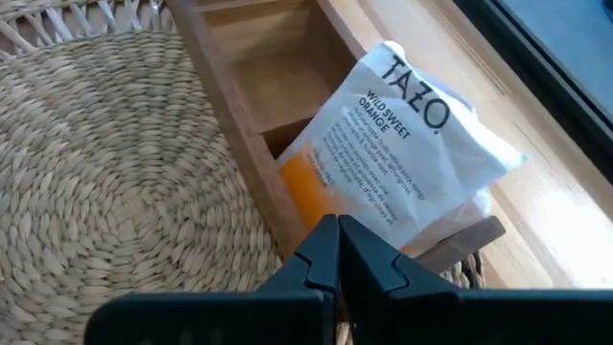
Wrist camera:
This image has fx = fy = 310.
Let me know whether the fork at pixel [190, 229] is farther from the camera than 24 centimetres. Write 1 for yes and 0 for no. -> The camera can't see the fork from here.
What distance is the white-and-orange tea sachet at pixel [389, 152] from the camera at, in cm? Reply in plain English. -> 10.8 centimetres or so.
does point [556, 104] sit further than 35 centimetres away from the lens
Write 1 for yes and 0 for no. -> 0
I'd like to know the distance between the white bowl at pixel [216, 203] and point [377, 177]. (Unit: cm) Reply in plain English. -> I don't see any white bowl in this image.
